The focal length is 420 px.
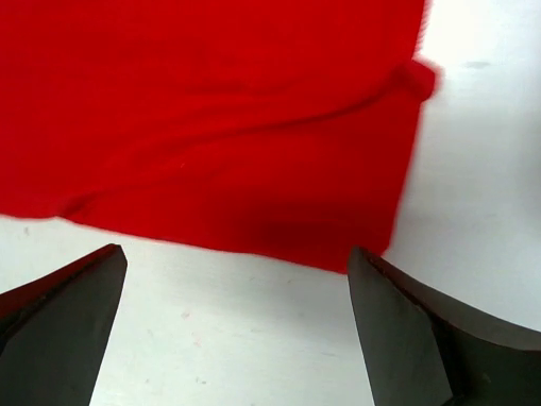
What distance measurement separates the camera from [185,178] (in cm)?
25.1

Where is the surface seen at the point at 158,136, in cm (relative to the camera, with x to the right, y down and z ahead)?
(-6.7, -4.0, 24.8)

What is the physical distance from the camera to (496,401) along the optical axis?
0.06 meters

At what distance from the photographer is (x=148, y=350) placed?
292 millimetres

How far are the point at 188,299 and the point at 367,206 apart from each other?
0.429 feet

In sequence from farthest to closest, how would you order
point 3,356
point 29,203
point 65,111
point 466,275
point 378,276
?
point 29,203 > point 65,111 > point 466,275 > point 378,276 > point 3,356

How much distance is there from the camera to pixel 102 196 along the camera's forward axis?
0.27 m

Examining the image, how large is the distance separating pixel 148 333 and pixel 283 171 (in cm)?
15.2

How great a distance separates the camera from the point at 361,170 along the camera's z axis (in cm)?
22.9

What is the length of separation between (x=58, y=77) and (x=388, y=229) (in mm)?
216

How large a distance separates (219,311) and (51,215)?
5.23 inches

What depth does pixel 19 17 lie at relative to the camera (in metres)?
0.24

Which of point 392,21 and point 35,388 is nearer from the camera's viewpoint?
point 35,388

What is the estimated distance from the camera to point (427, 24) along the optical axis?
20.6cm

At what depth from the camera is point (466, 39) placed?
8.04 inches

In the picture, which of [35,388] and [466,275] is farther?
[466,275]

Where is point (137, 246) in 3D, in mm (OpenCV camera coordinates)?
(-88, 28, 271)

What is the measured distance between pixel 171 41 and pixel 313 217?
0.418 ft

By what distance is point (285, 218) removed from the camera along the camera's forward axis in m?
0.25

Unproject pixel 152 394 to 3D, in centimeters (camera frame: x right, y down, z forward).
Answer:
(-8.8, 14.2, 30.2)

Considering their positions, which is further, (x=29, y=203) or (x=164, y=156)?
(x=29, y=203)

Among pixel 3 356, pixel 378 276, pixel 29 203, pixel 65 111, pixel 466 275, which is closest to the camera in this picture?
pixel 3 356

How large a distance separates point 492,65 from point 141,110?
18.9cm
